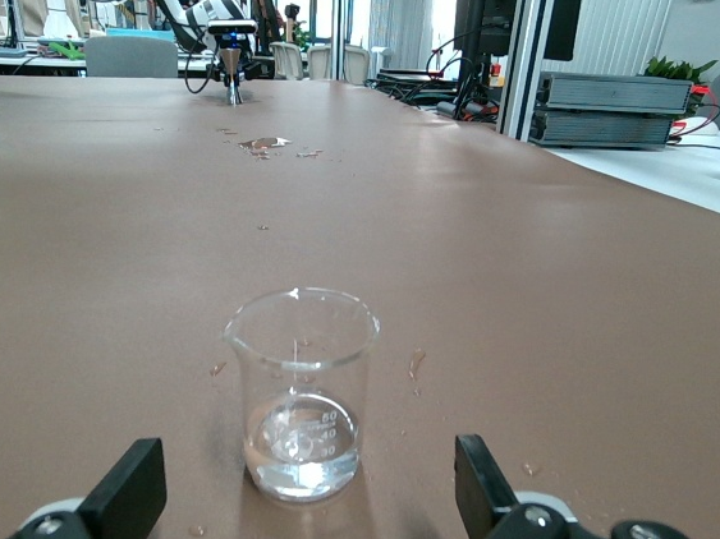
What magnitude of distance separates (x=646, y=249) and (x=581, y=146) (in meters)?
0.55

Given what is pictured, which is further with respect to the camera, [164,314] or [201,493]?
[164,314]

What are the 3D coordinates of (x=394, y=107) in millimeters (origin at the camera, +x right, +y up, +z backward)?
(83, 393, -1198)

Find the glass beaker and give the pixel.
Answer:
[299, 392]

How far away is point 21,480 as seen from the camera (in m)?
0.18

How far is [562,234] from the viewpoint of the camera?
44.4 cm

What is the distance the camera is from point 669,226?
1.576 feet

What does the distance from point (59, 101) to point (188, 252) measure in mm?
909

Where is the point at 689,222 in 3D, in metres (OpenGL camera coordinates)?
(0.327, 0.047, -0.497)

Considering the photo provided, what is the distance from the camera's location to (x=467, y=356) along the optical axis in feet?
0.87

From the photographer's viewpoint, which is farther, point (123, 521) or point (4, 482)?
point (4, 482)

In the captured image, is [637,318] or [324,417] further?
[637,318]

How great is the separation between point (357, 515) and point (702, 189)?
68.5 cm

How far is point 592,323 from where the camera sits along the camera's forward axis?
30.4 cm

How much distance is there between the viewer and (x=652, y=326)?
1.001ft

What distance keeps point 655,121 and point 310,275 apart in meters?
0.84

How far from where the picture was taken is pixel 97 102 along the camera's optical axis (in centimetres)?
103.3

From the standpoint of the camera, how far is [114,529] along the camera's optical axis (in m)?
0.11
